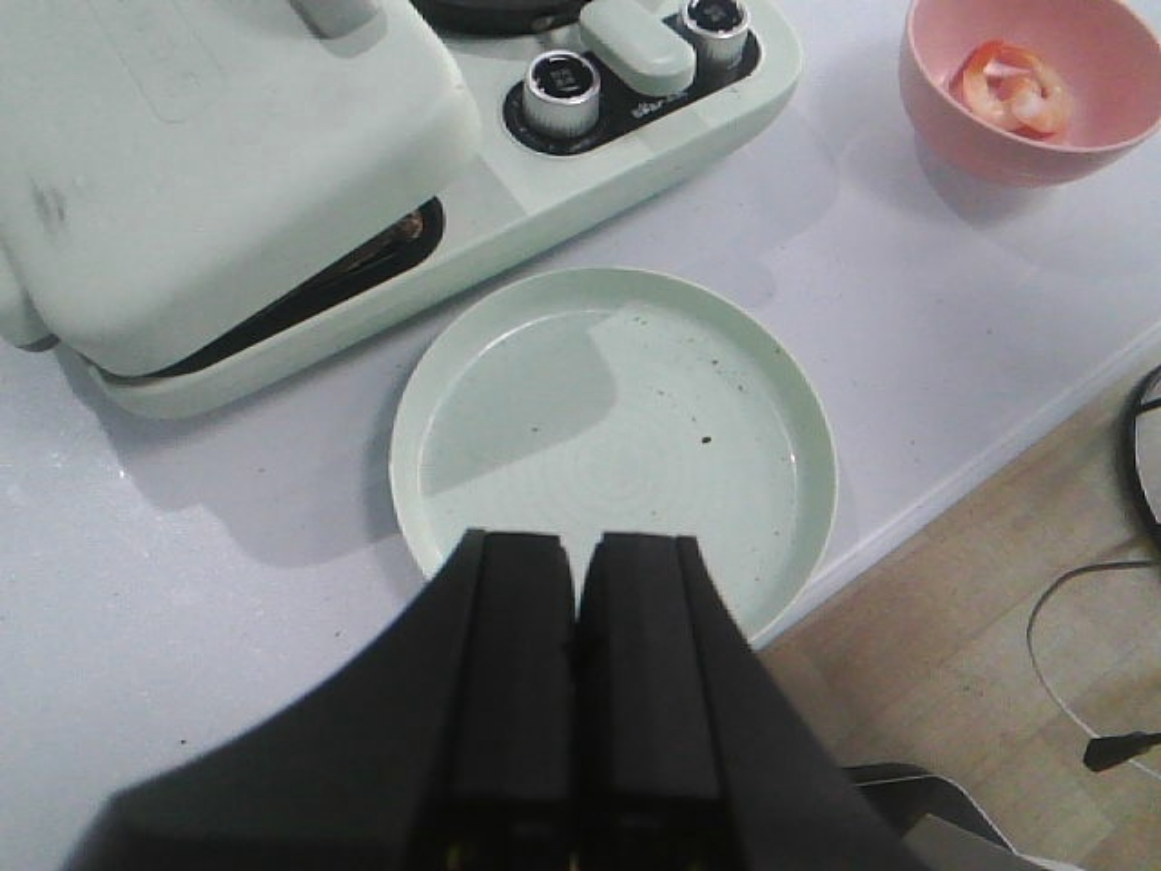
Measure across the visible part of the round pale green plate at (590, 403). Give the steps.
Physical size ≈ 18.4 cm
Edge pixels: (403, 397), (836, 482)
Size in pixels = √((836 - 403)² + (482 - 397)²) = 441 px
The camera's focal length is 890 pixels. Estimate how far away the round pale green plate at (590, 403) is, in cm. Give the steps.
Distance from the camera = focal length × physical size / size in pixels = 890 × 18.4 / 441 = 37.1 cm
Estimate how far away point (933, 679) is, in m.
1.146
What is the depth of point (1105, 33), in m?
0.473
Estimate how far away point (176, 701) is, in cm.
33.1
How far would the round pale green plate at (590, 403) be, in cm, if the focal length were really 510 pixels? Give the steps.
Distance from the camera = focal length × physical size / size in pixels = 510 × 18.4 / 441 = 21.3 cm
